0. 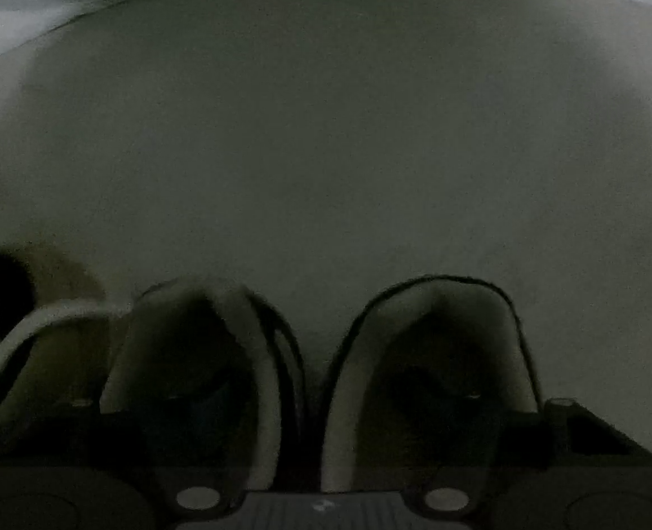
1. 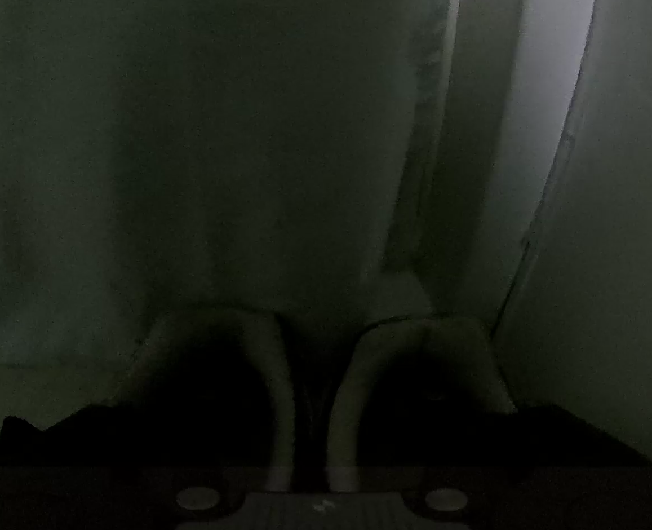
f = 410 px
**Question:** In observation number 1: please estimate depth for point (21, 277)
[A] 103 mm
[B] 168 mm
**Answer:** B

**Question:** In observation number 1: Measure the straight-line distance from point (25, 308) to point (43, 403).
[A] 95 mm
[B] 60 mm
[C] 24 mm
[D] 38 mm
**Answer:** B

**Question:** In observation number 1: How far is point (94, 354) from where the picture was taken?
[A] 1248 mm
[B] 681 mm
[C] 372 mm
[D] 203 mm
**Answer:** D

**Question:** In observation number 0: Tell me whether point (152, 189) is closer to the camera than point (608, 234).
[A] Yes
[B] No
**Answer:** B

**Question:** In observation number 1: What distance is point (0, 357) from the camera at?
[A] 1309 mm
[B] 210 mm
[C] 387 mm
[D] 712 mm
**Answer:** B

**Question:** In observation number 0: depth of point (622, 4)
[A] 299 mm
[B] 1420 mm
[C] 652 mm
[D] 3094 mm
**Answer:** A

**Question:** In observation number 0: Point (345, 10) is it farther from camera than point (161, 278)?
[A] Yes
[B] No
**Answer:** A

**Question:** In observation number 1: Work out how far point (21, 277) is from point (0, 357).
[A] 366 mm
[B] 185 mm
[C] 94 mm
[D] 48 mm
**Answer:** C

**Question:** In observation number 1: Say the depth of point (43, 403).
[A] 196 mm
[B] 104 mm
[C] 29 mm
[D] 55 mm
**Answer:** A

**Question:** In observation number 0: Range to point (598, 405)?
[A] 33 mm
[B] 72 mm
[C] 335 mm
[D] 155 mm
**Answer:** D

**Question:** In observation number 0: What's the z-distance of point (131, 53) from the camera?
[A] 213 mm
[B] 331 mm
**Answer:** B

